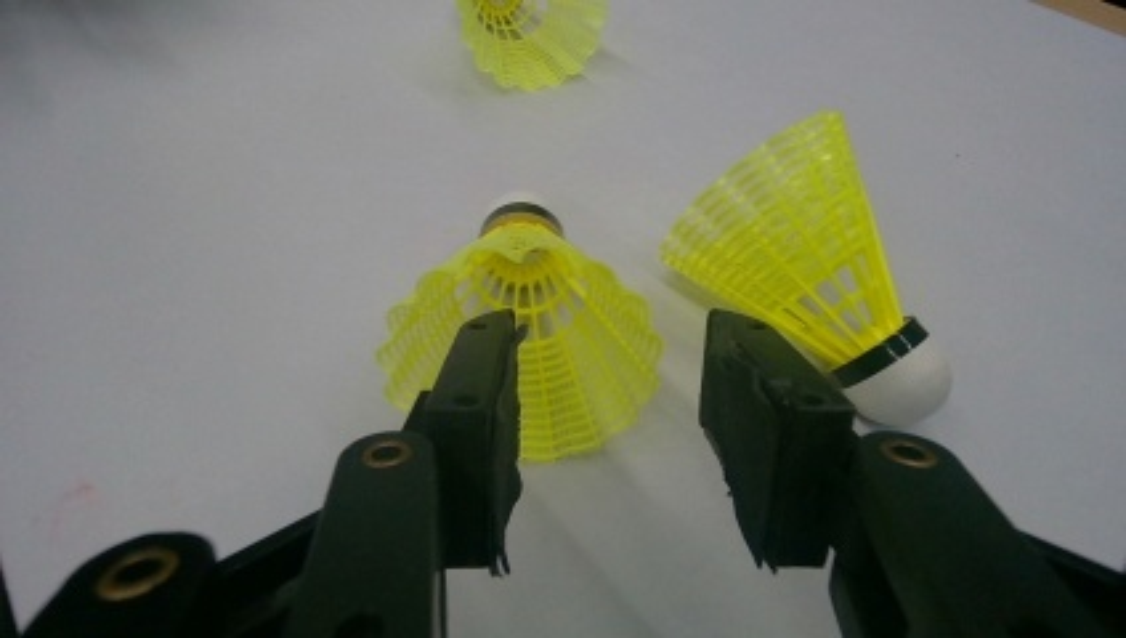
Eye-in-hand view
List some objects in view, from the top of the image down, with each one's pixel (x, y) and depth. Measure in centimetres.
yellow shuttlecock: [790, 237], 14.6 cm
yellow shuttlecock: [588, 354], 16.6 cm

